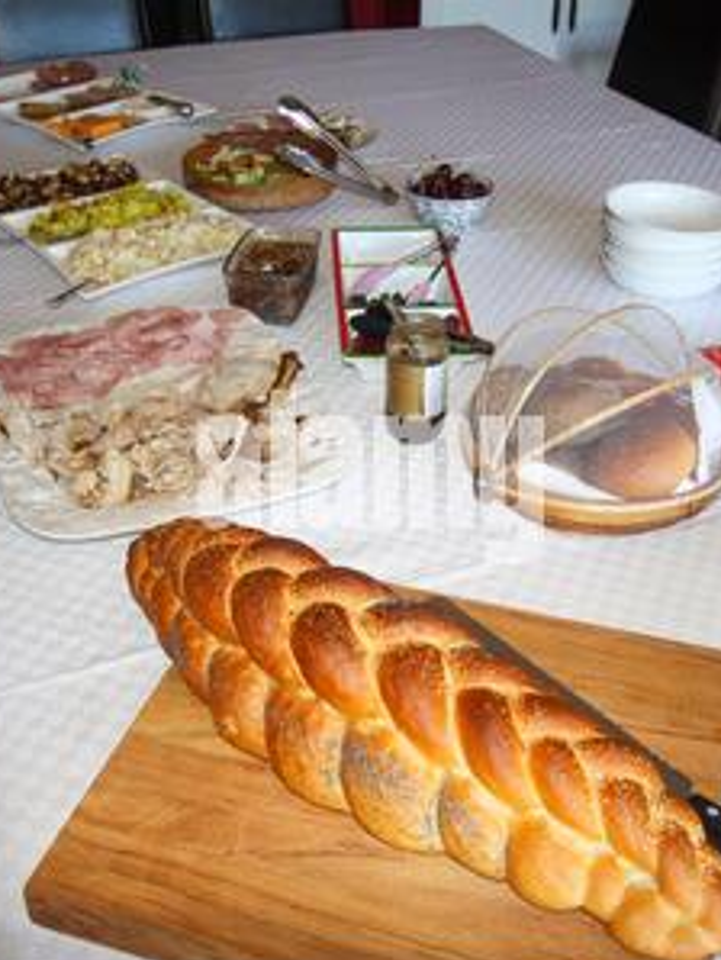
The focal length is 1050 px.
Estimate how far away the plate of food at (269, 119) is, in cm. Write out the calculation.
Opposite edges: (203, 118), (377, 138)
Actual size: about 32.5 cm
Apparent size = sqrt((377 - 203)^2 + (138 - 118)^2) = 175 px
Distance from the camera = focal length * actual size / apparent size = 1050 * 32.5 / 175 = 195.0 cm
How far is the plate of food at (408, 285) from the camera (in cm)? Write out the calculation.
Opposite edges: (337, 340), (487, 340)
Actual size: about 19.6 cm
Apparent size = 487 - 337 = 150 px
Distance from the camera = focal length * actual size / apparent size = 1050 * 19.6 / 150 = 137.2 cm
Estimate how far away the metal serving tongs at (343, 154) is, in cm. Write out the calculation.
Opposite edges: (280, 97), (399, 201)
Actual size: about 26.5 cm
Apparent size = sqrt((399 - 280)^2 + (201 - 97)^2) = 158 px
Distance from the camera = focal length * actual size / apparent size = 1050 * 26.5 / 158 = 176.1 cm
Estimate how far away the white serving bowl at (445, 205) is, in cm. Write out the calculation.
Opposite edges: (410, 198), (492, 198)
Actual size: about 12.3 cm
Apparent size = 492 - 410 = 82 px
Distance from the camera = focal length * actual size / apparent size = 1050 * 12.3 / 82 = 157.5 cm
